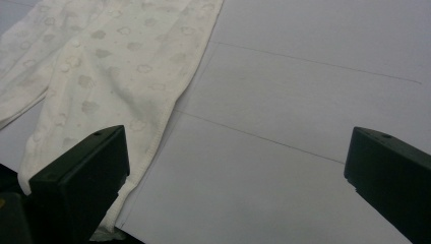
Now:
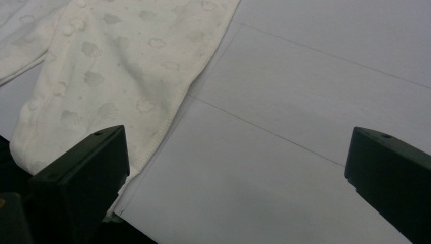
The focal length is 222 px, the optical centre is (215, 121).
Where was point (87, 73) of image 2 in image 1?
[84, 103]
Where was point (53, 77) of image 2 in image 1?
[54, 110]
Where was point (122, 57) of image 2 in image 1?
[114, 85]
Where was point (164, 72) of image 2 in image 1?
[151, 93]
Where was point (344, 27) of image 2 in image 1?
[310, 34]
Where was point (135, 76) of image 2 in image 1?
[127, 100]
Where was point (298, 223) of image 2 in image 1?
[286, 215]
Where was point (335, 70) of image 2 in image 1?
[307, 72]
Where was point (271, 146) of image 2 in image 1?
[255, 147]
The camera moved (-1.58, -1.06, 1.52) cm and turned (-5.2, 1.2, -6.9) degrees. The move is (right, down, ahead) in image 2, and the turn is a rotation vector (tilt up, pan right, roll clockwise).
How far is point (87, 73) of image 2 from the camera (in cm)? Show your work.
In image 1: (84, 103)
Lens distortion: small
With the camera's turn undone = (84, 103) rotated by (5.2, -1.2, 6.9) degrees = (80, 66)
Shift in x = 80 - 87 = -7 px, too small to triangulate
Depth ≈ 20.2 cm
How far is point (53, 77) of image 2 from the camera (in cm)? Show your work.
In image 1: (54, 110)
Lens distortion: small
With the camera's turn undone = (54, 110) rotated by (5.2, -1.2, 6.9) degrees = (48, 69)
Shift in y = 69 - 77 = -8 px, too small to triangulate
Depth ≈ 20.1 cm
